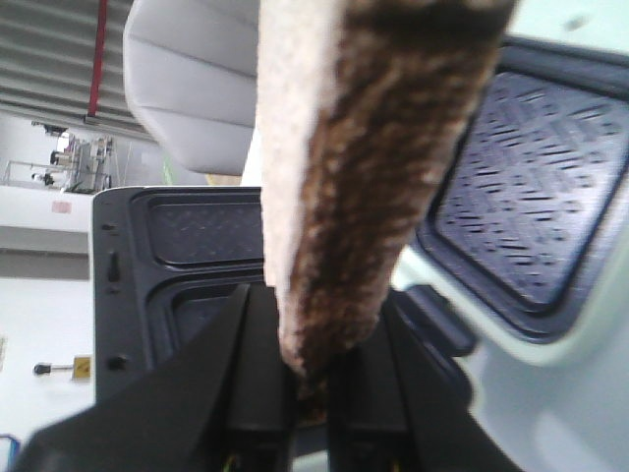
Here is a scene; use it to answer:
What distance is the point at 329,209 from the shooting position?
0.064 m

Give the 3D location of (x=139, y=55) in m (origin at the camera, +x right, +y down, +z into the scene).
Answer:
(-0.405, -0.364, 1.115)

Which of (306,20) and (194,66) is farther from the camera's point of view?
(194,66)

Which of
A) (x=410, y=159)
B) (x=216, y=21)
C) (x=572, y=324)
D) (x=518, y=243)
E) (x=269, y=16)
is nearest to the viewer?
(x=410, y=159)

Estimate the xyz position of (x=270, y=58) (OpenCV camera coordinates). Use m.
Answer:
(-0.009, -0.031, 0.096)

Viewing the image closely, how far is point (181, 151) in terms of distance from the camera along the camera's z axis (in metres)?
1.105

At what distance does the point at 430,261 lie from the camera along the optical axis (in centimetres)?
29.7

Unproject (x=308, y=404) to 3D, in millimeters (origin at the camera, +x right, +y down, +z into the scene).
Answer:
(-1, 38, 96)

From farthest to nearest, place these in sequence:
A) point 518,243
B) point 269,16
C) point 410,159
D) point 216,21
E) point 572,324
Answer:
point 216,21 > point 518,243 > point 572,324 > point 269,16 > point 410,159

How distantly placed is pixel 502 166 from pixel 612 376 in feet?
0.404

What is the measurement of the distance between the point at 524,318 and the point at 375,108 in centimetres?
21.4

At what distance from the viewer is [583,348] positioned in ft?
0.723

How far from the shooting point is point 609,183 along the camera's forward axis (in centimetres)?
20.6

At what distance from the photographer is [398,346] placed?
0.292 feet

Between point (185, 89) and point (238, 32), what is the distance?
0.595ft

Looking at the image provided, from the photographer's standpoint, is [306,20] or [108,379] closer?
[306,20]

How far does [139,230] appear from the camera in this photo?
0.328 meters

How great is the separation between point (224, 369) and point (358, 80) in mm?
51

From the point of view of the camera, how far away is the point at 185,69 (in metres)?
1.137

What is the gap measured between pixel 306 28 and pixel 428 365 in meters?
0.059

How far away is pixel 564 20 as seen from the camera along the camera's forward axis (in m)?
0.234

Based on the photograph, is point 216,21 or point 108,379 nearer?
point 108,379

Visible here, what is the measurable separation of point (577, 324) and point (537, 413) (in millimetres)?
105
